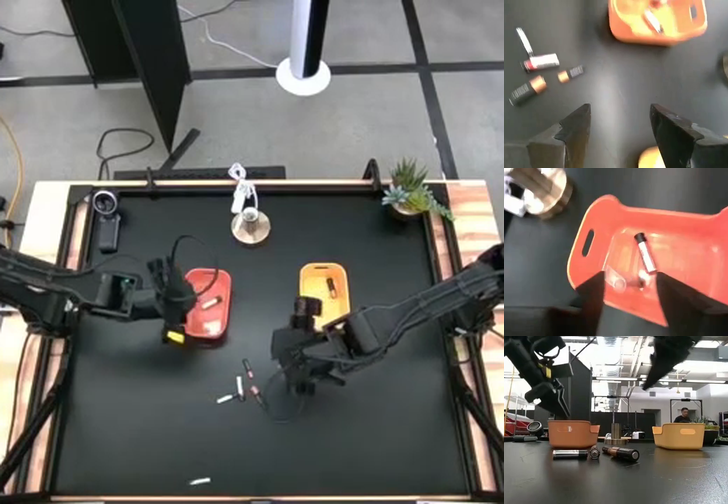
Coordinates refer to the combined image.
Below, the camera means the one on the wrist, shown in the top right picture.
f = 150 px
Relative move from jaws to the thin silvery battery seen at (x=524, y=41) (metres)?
Left by 0.128 m / up by 0.037 m / forward by 0.134 m
